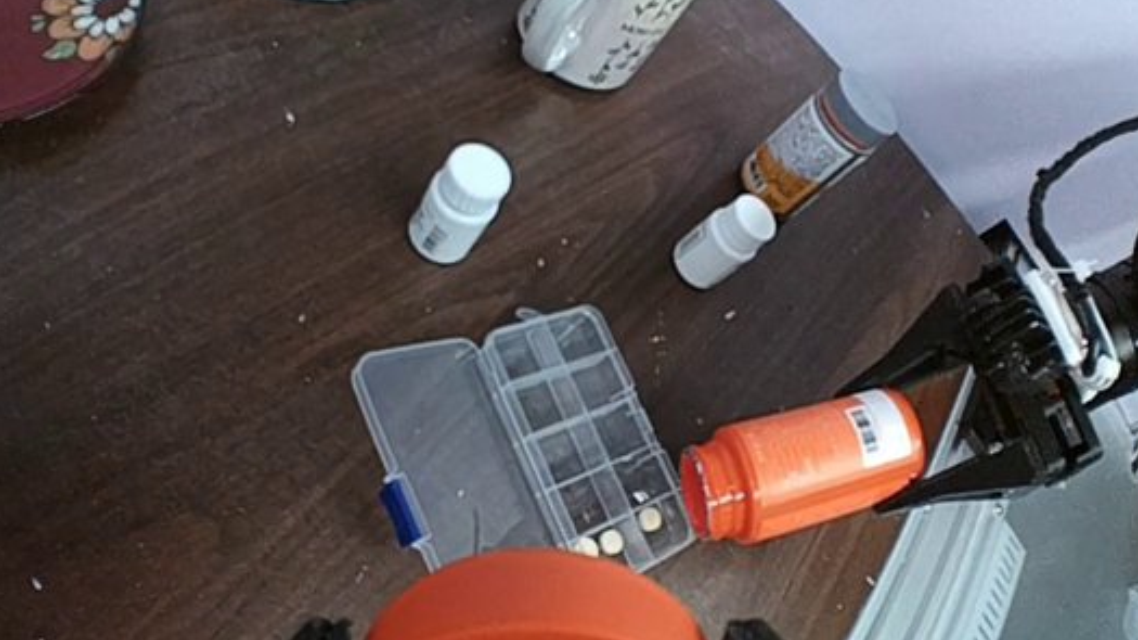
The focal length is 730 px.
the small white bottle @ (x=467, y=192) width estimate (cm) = 3.1
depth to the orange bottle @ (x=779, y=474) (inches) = 10.9
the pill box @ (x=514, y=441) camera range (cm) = 31.8
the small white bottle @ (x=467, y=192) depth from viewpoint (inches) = 12.3
